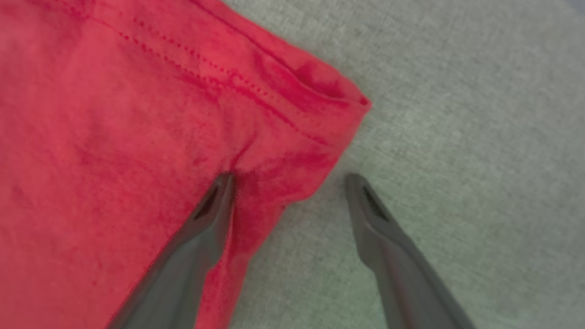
The real-world distance between pixel (422, 53) and pixel (567, 314) is approximately 12 centimeters.
Comparing pixel (505, 245) with pixel (146, 297), the nearer to the camera is pixel (146, 297).
Along the camera's viewing axis, pixel (572, 27) is 10 centimeters out.
The z-distance from the camera to pixel (459, 260) is 11 centimeters.
The estimated distance from pixel (572, 27) to pixel (146, 297) is 16 centimeters.
The z-distance from the camera to pixel (422, 53) is 10 centimeters.
The z-distance from the camera to pixel (567, 314) is 11 centimeters.
The distance between the lens and pixel (369, 55) is 10 centimeters.
